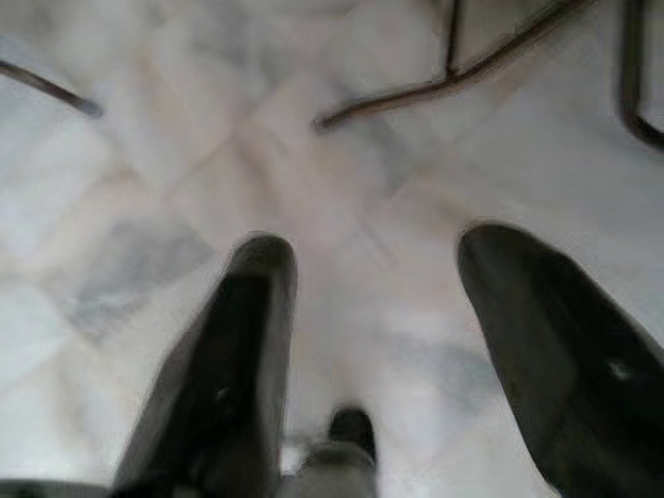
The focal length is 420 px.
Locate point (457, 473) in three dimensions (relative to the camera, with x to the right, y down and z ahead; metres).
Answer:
(0.171, 0.313, 0.572)

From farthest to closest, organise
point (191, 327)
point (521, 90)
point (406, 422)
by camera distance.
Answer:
1. point (521, 90)
2. point (406, 422)
3. point (191, 327)

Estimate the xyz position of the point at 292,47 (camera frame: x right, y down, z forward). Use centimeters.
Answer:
(-7.9, -38.8, 81.1)

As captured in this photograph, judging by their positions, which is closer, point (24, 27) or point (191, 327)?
point (191, 327)

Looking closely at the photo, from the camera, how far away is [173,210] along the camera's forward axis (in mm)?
723

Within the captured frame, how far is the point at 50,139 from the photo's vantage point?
2.666ft

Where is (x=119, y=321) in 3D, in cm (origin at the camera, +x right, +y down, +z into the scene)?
(-33.9, 12.0, 66.3)

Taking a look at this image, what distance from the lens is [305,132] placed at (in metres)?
0.752

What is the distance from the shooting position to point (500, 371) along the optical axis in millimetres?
85

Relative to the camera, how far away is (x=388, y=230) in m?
0.655

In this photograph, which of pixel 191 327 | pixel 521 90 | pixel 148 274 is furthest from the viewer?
pixel 521 90

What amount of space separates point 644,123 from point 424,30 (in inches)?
16.95

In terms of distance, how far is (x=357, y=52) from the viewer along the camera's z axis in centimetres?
79.7

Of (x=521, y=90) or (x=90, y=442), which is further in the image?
(x=521, y=90)

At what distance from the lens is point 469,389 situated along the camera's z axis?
59.0 cm

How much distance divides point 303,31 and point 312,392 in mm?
669

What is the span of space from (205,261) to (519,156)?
569 millimetres

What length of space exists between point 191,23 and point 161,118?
0.210m

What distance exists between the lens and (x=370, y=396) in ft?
1.978

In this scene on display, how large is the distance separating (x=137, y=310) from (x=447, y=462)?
51.7cm

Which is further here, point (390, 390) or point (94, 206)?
point (94, 206)

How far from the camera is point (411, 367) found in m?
0.605

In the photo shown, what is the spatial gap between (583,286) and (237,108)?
2.626ft
